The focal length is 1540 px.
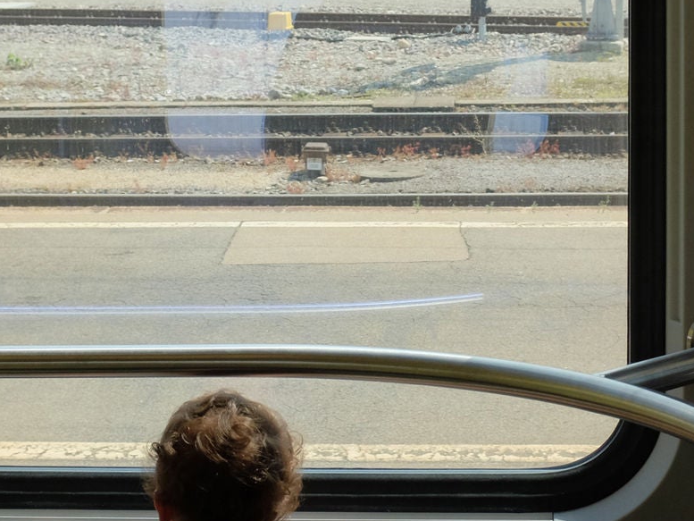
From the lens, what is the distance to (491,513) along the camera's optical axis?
249 centimetres

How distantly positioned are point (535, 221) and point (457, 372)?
44 centimetres

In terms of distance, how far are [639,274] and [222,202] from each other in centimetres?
66

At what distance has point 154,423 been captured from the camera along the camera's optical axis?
8.29 ft

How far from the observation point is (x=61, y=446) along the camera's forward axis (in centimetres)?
254

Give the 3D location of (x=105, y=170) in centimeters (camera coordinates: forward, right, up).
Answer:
(245, -38, 14)

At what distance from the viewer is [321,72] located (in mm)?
2390

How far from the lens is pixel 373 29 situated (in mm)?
2371

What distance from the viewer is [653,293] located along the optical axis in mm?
2437

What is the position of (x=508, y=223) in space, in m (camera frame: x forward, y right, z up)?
(2.43, 0.25, 0.06)

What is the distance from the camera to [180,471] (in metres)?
1.98

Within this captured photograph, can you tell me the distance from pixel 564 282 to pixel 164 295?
0.64 metres

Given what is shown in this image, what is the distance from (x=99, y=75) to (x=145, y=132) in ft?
0.38

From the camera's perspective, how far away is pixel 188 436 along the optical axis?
1.97 metres

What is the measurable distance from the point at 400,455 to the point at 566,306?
36cm

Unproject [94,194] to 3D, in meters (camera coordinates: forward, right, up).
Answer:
(2.45, -0.40, 0.11)

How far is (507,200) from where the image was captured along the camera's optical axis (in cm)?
243

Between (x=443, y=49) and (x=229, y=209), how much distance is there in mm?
421
